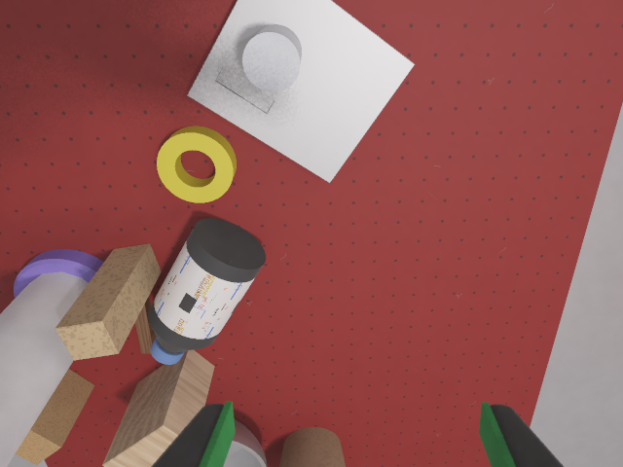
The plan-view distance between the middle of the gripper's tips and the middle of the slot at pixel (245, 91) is 5.9 cm.
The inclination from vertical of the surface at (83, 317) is 0 deg.
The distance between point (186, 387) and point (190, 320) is 9.9 cm.
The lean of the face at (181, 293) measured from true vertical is 58 deg.
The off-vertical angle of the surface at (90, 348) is 90 deg.
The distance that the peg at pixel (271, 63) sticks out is 5.7 cm.
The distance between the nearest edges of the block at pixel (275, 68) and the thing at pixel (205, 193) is 2.0 cm.
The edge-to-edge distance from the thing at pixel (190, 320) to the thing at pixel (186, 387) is 1.5 cm.
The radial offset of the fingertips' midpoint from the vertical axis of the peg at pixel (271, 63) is 4.9 cm.
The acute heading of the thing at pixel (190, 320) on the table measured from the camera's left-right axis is 59 deg.
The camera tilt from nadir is 28 deg.
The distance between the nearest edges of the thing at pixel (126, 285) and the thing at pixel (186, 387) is 9.4 cm.
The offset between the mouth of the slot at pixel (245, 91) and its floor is 0.3 cm.
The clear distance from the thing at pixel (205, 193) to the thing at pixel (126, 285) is 6.6 cm.
